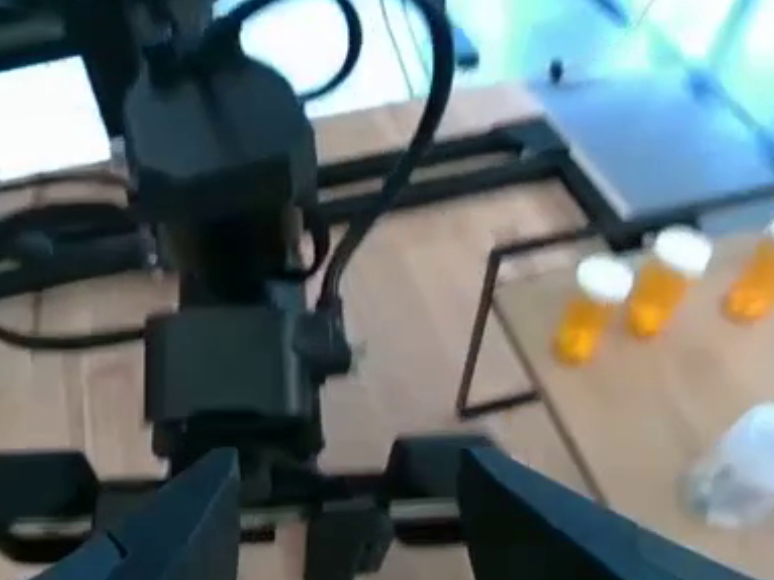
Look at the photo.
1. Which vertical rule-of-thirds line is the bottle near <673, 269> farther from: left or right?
left
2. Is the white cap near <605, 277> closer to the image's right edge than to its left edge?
yes
